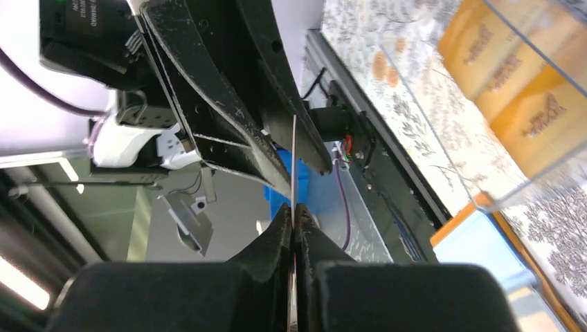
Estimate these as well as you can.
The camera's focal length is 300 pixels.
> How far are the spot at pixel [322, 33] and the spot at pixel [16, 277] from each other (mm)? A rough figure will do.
3475 millimetres
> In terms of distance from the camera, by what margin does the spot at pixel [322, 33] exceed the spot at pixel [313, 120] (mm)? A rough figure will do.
115 millimetres
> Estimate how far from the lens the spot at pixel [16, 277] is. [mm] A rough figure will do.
2644 millimetres
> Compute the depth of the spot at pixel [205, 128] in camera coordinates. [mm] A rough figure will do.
190 millimetres
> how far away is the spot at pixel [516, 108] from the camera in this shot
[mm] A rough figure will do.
234 millimetres
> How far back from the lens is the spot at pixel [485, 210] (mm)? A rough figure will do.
274 millimetres
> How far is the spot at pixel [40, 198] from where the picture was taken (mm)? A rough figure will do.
2933 millimetres
